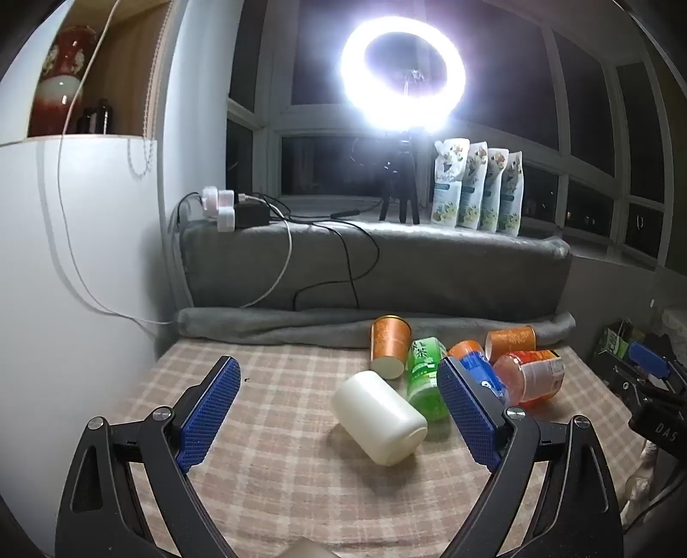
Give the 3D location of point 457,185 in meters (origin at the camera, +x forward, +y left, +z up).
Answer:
(0.548, -0.281, 0.237)

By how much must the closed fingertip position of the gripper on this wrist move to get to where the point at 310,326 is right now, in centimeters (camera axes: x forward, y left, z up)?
(32.7, 4.9, -3.6)

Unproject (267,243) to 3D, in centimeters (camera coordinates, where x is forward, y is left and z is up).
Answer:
(44.7, 12.5, 7.5)

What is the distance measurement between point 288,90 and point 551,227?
1.546 metres

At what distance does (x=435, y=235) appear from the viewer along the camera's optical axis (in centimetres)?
43.6

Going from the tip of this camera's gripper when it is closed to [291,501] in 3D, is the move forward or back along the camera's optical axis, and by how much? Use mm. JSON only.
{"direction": "forward", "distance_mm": 63}

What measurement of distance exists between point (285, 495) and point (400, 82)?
704 mm

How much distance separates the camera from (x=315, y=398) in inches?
13.41

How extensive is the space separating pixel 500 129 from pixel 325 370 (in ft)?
4.495

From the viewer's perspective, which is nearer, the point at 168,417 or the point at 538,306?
the point at 168,417

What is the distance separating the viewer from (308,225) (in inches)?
17.86

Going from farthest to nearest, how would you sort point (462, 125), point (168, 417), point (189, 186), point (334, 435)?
point (462, 125)
point (189, 186)
point (334, 435)
point (168, 417)

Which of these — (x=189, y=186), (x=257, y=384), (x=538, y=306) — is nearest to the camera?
(x=257, y=384)

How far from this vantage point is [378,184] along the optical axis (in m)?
1.163

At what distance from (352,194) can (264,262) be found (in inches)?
33.50

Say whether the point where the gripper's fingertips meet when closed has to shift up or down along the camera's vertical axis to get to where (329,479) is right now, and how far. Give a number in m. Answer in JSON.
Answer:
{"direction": "down", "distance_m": 0.167}

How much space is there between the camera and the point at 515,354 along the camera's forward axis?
291mm

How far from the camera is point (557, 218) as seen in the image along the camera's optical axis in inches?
43.21

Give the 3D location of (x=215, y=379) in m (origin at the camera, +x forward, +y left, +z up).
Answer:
(0.090, 0.047, -0.036)

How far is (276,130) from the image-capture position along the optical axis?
102.4 cm

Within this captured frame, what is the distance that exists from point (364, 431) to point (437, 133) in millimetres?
1224

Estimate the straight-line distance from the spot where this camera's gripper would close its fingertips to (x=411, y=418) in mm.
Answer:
155

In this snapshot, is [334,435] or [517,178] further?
[517,178]

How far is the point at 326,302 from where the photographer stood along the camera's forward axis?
0.479 meters

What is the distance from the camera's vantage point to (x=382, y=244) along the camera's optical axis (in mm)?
438

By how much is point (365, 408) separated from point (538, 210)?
1504mm
